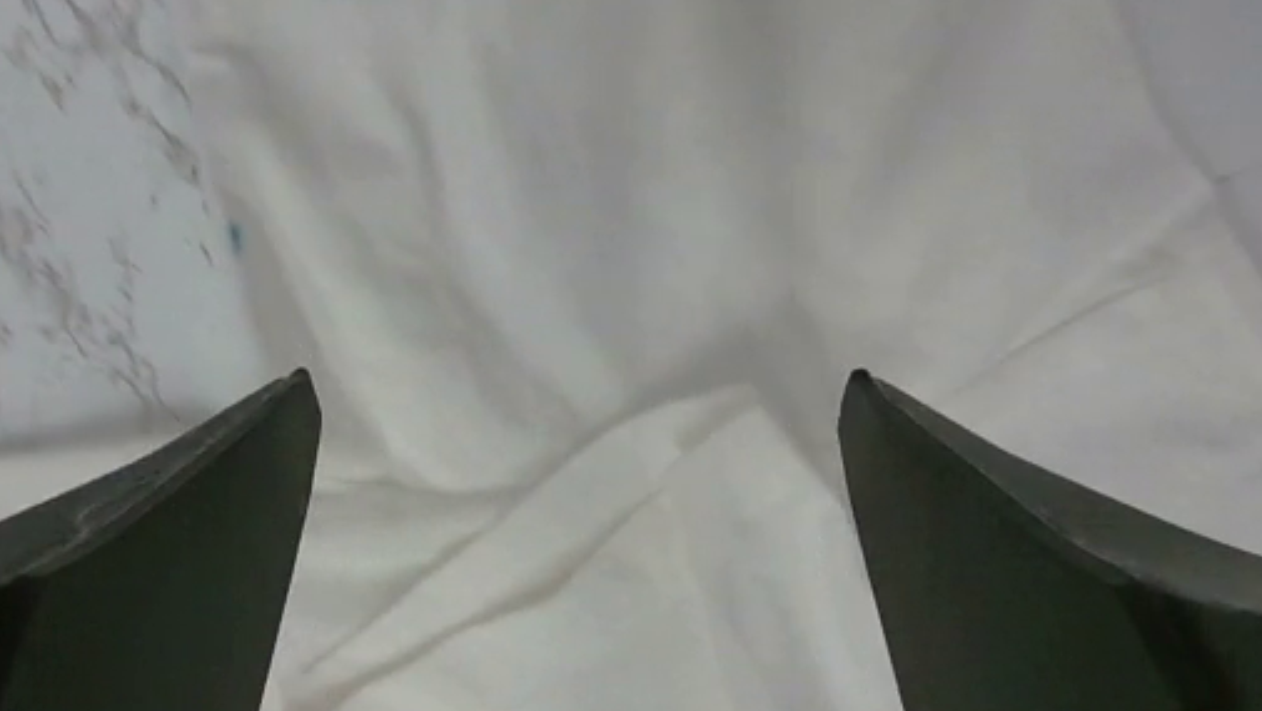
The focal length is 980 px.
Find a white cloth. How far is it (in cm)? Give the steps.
Location: (659, 53)
Opposite edges: (256, 304), (1220, 222)
Apparent size = sqrt((1220 - 256)**2 + (304 - 222)**2) = 967 px
Physical size ~ 22.8 cm
Depth = focal length * physical size / apparent size = 980 * 22.8 / 967 = 23.1 cm
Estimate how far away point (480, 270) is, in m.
0.24
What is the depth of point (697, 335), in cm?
23.4
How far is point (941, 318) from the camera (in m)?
0.23
